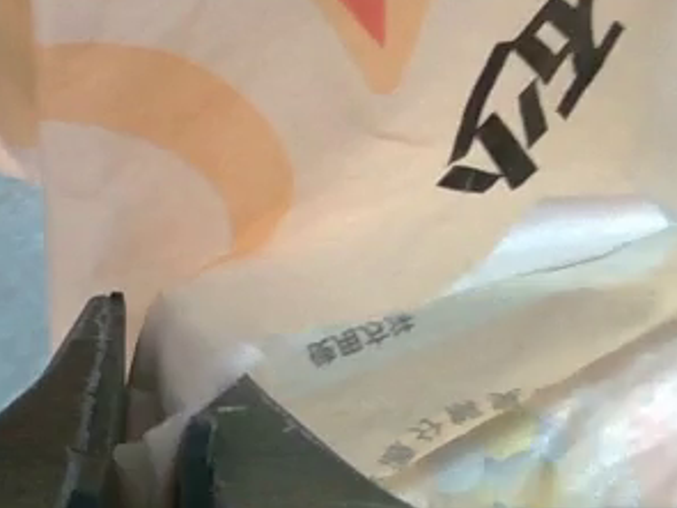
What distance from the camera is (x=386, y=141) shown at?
4.97 inches

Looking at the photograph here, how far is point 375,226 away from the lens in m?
0.129

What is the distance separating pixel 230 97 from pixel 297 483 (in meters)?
0.064

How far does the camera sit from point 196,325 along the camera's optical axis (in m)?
0.122

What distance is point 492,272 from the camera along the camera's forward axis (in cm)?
12.9

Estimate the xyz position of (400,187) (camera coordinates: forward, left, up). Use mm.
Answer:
(127, -7, 8)

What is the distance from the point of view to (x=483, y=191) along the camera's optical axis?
0.411ft

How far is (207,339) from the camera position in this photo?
119 mm

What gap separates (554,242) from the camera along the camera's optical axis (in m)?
0.127

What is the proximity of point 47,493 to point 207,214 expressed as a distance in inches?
2.54

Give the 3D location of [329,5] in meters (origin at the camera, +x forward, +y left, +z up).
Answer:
(0.126, 0.002, 0.031)

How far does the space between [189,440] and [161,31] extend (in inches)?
2.54

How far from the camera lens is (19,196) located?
0.867ft

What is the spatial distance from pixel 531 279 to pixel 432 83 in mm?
27

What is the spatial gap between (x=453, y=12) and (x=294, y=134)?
25 mm

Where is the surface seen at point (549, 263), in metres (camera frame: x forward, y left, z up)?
(0.129, -0.025, -0.001)

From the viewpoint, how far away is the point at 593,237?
127 mm
